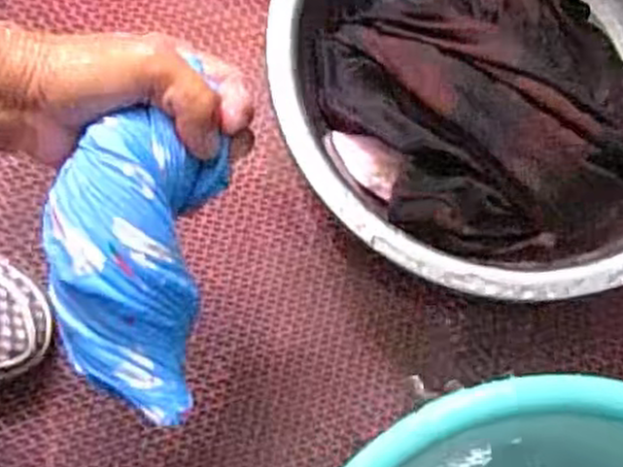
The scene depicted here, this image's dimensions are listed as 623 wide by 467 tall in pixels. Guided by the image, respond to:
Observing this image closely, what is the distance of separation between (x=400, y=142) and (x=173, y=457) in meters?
0.27

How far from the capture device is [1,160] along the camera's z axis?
1.894 ft

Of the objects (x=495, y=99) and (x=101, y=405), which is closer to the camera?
(x=495, y=99)

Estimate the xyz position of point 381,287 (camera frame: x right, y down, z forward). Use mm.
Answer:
(52, 39, 547)

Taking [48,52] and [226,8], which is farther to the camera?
[226,8]

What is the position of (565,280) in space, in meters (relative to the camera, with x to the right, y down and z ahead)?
(0.156, 0.029, 0.447)

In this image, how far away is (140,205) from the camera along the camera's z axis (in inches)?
13.66

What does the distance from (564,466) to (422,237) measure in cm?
15.4

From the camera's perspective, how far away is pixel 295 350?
0.55 meters

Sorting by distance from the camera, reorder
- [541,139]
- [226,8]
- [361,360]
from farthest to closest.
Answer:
[226,8] > [361,360] > [541,139]

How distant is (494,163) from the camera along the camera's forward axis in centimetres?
44.6

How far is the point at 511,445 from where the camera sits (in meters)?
0.41

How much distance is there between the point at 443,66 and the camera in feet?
1.53

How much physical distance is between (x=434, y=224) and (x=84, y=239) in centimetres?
21.0

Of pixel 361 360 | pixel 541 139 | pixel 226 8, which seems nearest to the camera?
pixel 541 139

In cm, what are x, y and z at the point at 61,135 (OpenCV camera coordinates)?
(-11.7, -4.7, 36.5)

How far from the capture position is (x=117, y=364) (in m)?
0.35

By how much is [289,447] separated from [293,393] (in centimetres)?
3.6

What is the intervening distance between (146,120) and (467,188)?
0.640ft

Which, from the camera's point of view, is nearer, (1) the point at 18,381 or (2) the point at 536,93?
(2) the point at 536,93

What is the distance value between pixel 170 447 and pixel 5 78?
0.29 meters

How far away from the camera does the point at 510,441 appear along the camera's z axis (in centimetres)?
40.5

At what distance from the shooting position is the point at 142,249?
0.34m
